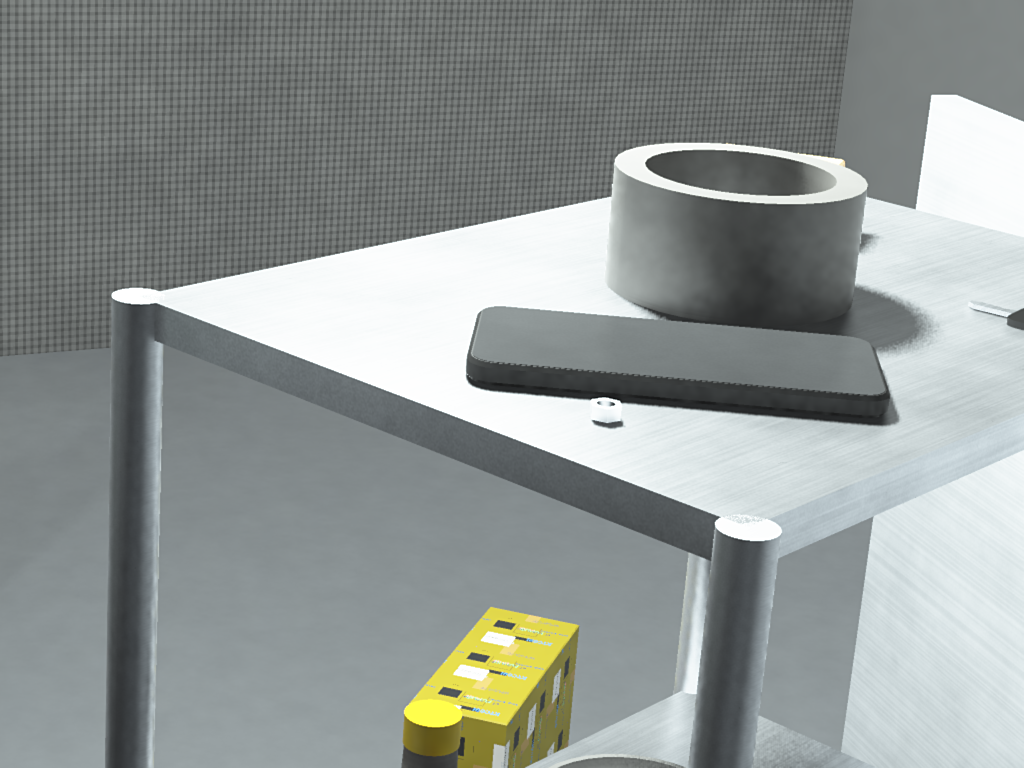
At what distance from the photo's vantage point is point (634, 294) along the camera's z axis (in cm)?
84.0

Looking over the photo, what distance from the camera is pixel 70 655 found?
10.873 feet

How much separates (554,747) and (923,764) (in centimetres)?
28.9

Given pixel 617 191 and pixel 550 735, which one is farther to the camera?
pixel 550 735

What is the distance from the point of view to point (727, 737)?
0.642 metres

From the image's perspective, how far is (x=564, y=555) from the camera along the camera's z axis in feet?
12.537

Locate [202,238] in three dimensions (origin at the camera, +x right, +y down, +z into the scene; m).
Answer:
(-0.677, -0.318, 4.734)

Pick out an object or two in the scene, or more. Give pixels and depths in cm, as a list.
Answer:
- phone (677,361): 74.8 cm
- nut (605,410): 70.5 cm

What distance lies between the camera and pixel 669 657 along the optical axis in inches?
136.33

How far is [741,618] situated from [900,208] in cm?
43.7

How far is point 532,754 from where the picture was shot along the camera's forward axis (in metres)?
1.411

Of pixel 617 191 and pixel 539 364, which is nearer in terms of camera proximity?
pixel 539 364

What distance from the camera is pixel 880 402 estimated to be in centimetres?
72.9

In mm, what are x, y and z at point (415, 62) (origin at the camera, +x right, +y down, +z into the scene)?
(-216, -718, 4832)

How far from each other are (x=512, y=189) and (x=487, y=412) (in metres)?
4.367

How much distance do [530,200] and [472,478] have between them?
44.50 inches

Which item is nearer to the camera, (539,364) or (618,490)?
(618,490)

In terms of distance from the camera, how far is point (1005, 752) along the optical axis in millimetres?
1467
